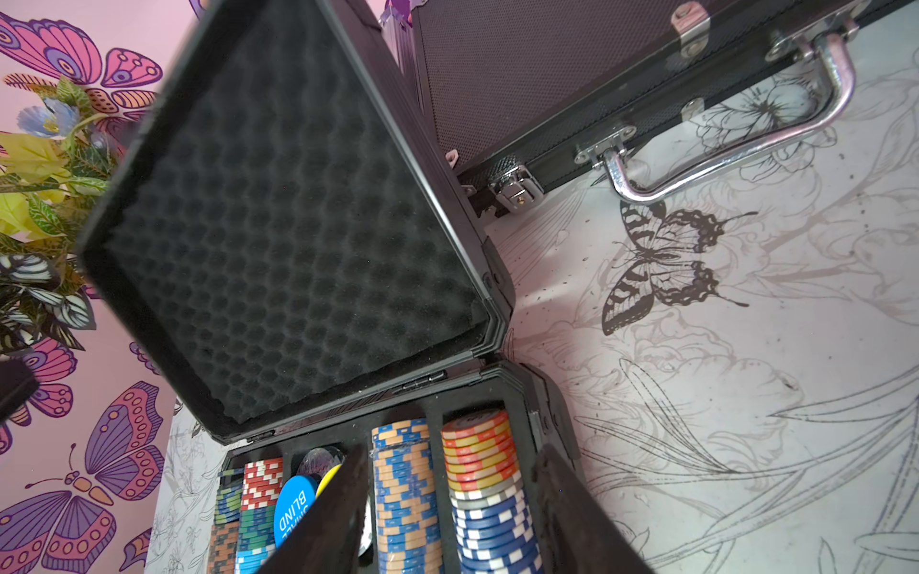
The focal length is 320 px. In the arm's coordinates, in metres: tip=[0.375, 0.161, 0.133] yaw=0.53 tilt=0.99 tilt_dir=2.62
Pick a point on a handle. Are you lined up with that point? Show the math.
Handle: pixel (831, 50)
Where the gripper would land if it went straight down: (571, 440)
Error right in the image ≈ 0.138 m
Error up in the image ≈ 0.159 m
Image right, in the arm's axes = (cos(yaw), sin(yaw)) = (cos(0.53), sin(0.53)) = (0.863, 0.506)
Image up, in the arm's axes = (-sin(yaw), cos(yaw)) = (-0.506, 0.863)
Move = error right * image right + error up * image up = 0.138 * (0.863, 0.506) + 0.159 * (-0.506, 0.863) = (0.039, 0.207) m
Target = tip + move = (0.375, 0.161) + (0.039, 0.207) = (0.414, 0.368) m
Length of the move = sqrt(0.039^2 + 0.207^2) = 0.211 m
Lined up (within 0.02 m)? 0.211 >= 0.02, so no
